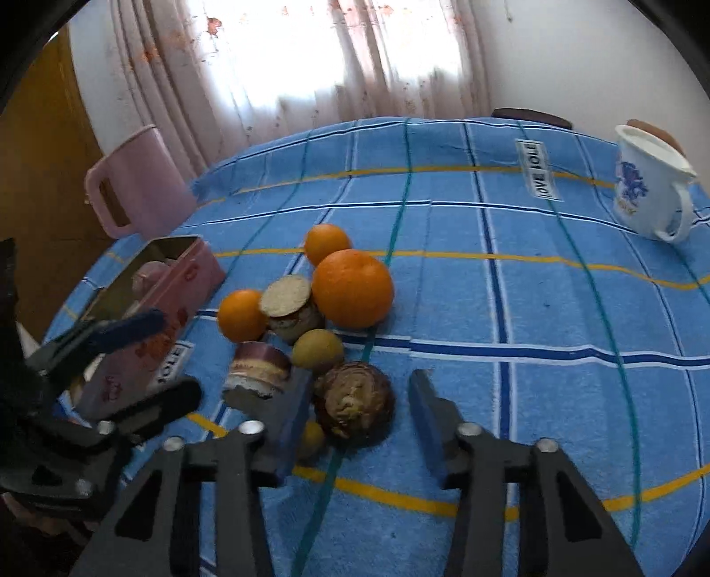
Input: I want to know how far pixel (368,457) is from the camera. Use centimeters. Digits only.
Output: 11.0
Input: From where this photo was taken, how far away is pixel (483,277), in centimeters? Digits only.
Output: 16.3
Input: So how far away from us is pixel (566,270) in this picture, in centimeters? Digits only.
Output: 14.8
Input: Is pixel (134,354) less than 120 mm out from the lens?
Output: Nope
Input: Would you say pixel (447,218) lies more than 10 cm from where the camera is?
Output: Yep
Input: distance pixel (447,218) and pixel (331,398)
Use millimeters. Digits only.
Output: 180
